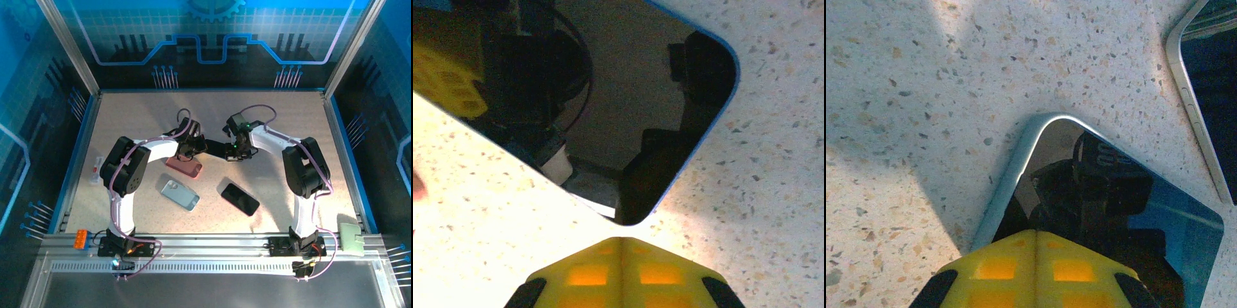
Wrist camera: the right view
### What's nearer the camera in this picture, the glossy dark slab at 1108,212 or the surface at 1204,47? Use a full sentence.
Between the glossy dark slab at 1108,212 and the surface at 1204,47, the one that comes first in depth is the glossy dark slab at 1108,212.

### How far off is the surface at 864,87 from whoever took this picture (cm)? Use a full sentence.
Seen from the camera, the surface at 864,87 lies at a depth of 7 cm.

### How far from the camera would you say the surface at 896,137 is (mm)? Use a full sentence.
The distance from the camera to the surface at 896,137 is 79 mm.

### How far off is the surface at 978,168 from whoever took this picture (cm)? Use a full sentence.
From where the picture was taken, the surface at 978,168 is about 9 cm away.

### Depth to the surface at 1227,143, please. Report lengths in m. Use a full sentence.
From the viewpoint of this photo, the surface at 1227,143 is 0.17 m away.

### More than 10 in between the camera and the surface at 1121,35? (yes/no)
No.

